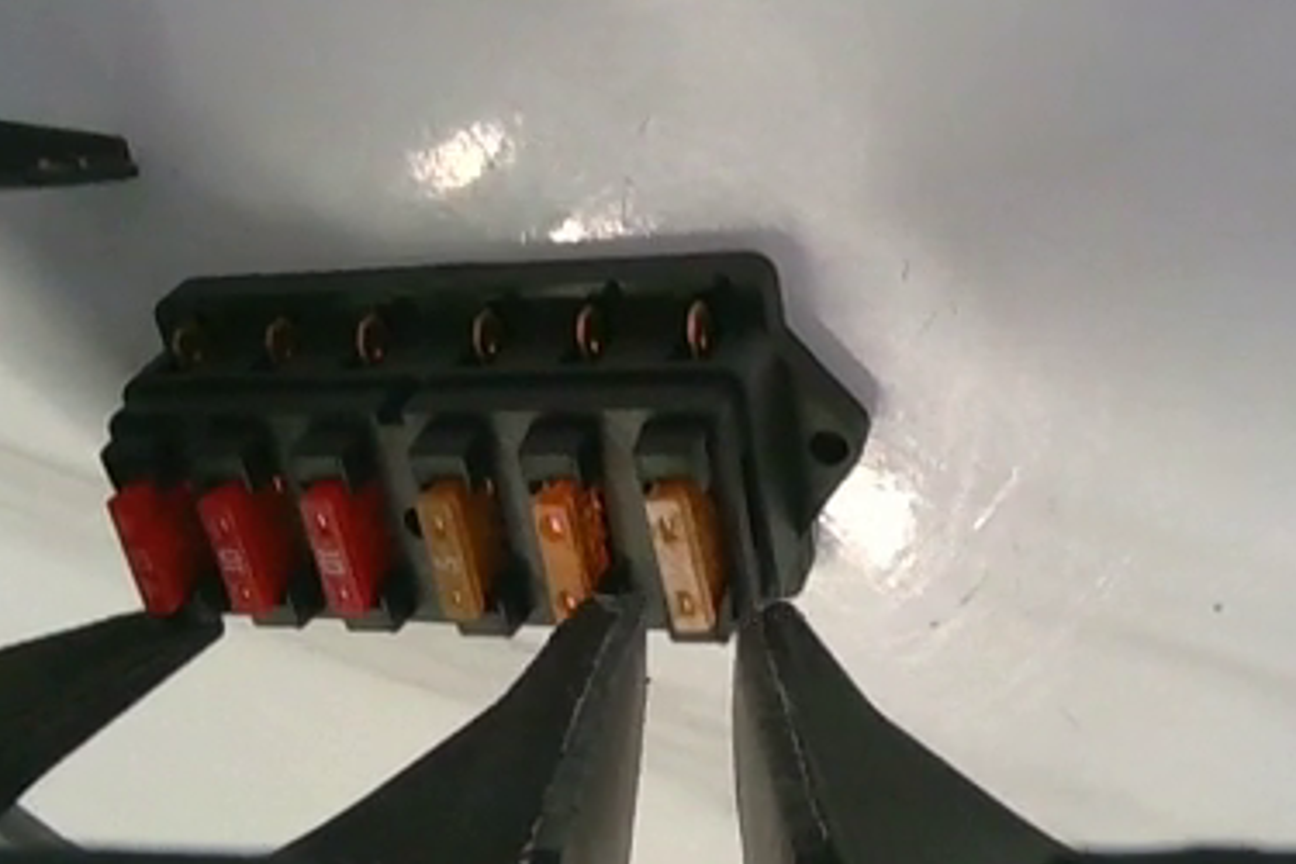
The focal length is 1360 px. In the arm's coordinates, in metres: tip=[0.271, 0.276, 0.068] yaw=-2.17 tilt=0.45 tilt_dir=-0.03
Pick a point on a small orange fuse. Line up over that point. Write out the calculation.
Small orange fuse: pixel (568, 506)
Spot straight below the gripper: (717, 512)
Error right in the picture ≈ -0.018 m
Error up in the picture ≈ 0.001 m
Picture right, in the arm's axes = (cos(yaw), sin(yaw)) = (cos(-2.17), sin(-2.17)) = (-0.564, -0.826)
Picture up, in the arm's axes = (-sin(yaw), cos(yaw)) = (0.826, -0.564)
Move = error right · picture right + error up · picture up = -0.018 · (-0.564, -0.826) + 0.001 · (0.826, -0.564) = (0.011, 0.014) m
Goal = tip + move = (0.271, 0.276) + (0.011, 0.014) = (0.282, 0.290) m
Length of the move = √(0.011² + 0.014²) = 0.018 m
Lined up before the move (within 0.02 m)? 0.018 < 0.02, so yes
